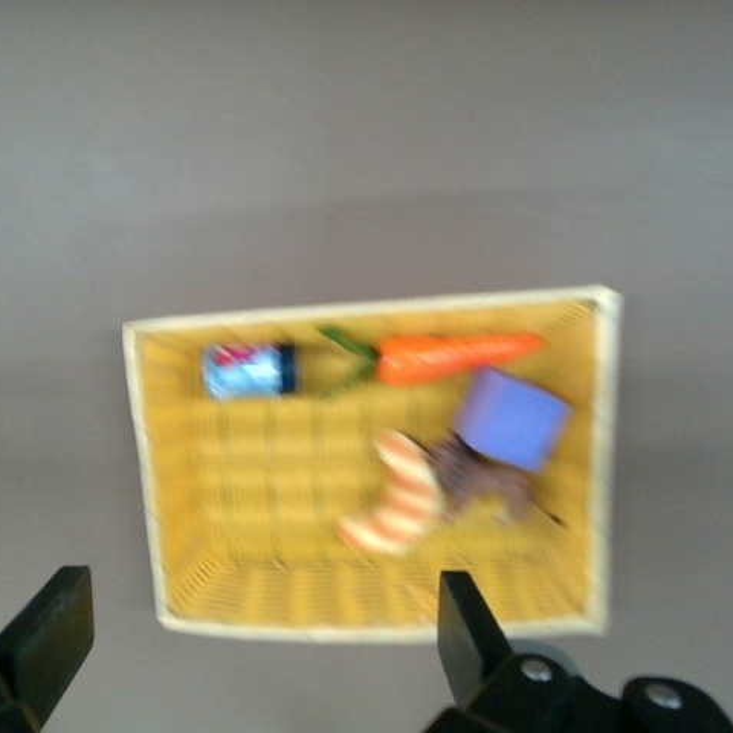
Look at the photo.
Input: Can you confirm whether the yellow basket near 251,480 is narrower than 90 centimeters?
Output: yes
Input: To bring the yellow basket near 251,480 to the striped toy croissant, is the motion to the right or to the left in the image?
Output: right
